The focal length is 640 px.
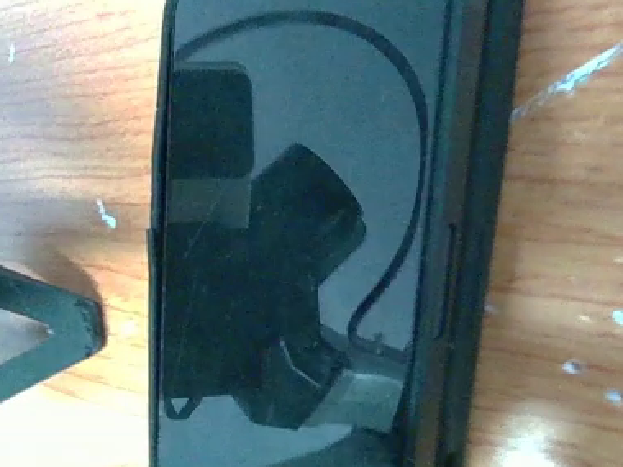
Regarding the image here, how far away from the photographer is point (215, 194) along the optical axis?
0.418 ft

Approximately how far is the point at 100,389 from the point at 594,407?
0.448 ft

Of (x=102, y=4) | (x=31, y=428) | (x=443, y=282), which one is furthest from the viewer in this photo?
(x=31, y=428)

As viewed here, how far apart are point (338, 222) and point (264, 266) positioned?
0.063ft

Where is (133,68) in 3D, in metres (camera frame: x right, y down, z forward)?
(-0.046, -0.042, 0.166)

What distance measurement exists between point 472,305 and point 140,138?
99 mm

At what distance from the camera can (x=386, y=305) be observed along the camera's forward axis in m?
0.103

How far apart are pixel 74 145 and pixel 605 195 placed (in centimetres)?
14.3

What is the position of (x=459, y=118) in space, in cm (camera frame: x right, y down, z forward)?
(2.2, -1.7, 9.7)

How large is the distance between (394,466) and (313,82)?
6.5cm

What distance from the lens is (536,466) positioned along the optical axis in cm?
10.7

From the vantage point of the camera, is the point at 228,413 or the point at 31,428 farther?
the point at 31,428

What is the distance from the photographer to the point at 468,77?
0.097 m

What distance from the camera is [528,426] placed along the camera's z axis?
107 millimetres

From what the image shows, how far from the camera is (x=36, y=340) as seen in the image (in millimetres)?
204

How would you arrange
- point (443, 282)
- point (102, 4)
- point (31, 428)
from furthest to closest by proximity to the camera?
point (31, 428) → point (102, 4) → point (443, 282)

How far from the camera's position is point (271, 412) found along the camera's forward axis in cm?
12.1

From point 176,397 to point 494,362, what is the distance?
7.0 cm

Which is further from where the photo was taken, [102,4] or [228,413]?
[102,4]

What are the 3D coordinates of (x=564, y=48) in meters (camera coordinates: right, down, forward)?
(0.039, -0.029, 0.102)

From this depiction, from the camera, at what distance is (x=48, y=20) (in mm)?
189

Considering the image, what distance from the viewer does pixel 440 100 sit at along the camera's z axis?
96mm
